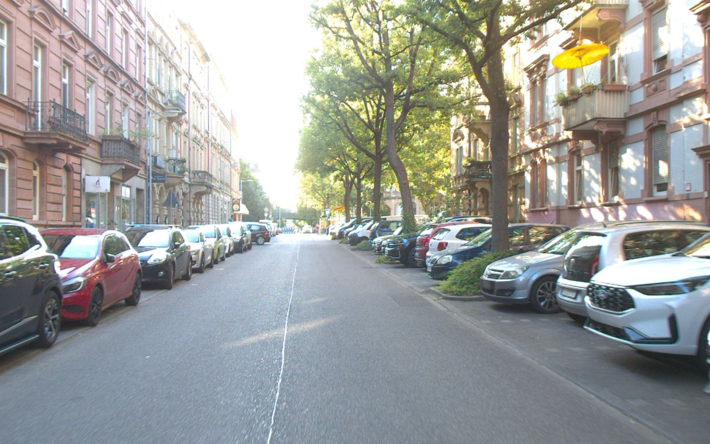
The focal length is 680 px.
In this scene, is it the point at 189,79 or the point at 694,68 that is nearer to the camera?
the point at 694,68

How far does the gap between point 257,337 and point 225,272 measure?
1317cm

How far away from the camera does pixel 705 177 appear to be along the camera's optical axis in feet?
62.0

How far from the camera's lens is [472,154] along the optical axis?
45427 millimetres

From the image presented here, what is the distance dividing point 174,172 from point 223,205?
96.6 ft

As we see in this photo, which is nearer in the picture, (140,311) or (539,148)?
(140,311)

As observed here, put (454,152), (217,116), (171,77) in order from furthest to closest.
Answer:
1. (217,116)
2. (454,152)
3. (171,77)

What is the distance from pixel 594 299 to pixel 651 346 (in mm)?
1083

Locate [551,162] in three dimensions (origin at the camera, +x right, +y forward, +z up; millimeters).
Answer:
(8791, 30539, 2548)

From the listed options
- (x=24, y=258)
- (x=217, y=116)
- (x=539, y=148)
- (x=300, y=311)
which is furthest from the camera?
(x=217, y=116)

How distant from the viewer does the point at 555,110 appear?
3022 cm

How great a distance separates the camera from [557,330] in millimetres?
9870

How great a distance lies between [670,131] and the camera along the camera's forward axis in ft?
69.0

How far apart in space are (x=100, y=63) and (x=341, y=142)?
1742 cm

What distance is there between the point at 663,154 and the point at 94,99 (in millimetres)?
22176

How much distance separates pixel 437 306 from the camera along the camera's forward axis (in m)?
13.0

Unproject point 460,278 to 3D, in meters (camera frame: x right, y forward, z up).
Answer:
(2.24, 14.43, -1.13)

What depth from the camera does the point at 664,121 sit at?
21403 millimetres

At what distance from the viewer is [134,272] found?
13.0m

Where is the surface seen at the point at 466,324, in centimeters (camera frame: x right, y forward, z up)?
(175, 1073, -153)

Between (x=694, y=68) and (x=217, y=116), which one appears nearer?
(x=694, y=68)

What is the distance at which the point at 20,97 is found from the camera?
21.1 metres

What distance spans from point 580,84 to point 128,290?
71.2 ft
